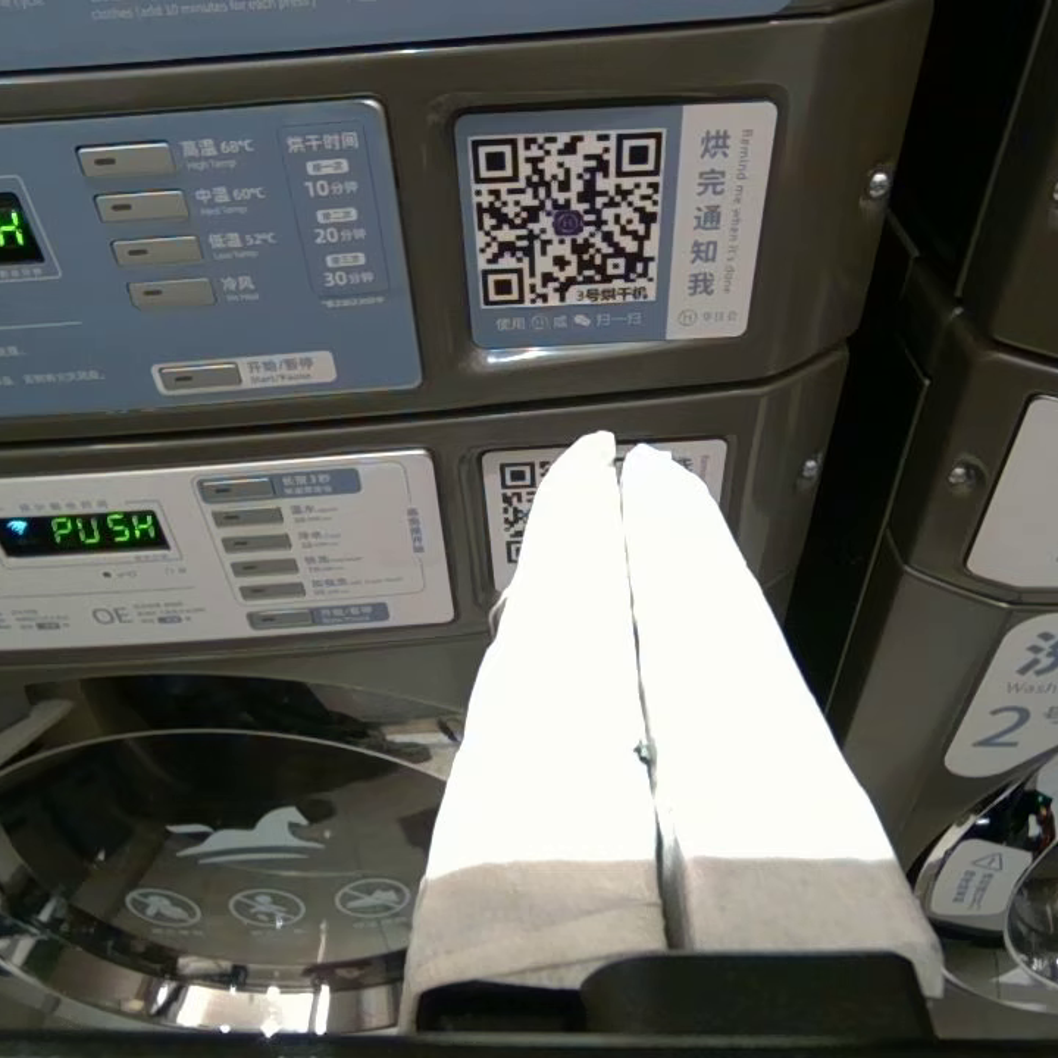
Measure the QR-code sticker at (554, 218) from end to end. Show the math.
Real size ≈ 6.1 cm
Opposite edges: (473, 222), (660, 214)
Size in pixels = sqrt((660 - 473)^2 + (222 - 214)^2) = 187 px
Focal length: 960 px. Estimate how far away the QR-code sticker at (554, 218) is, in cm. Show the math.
Distance from the camera = focal length * real size / size in pixels = 960 * 6.1 / 187 = 31.3 cm
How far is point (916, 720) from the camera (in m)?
0.539
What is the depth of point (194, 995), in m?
0.740
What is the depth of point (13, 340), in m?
0.324
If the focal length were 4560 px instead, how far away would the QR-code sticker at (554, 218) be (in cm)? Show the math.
Distance from the camera = focal length * real size / size in pixels = 4560 * 6.1 / 187 = 148.7 cm
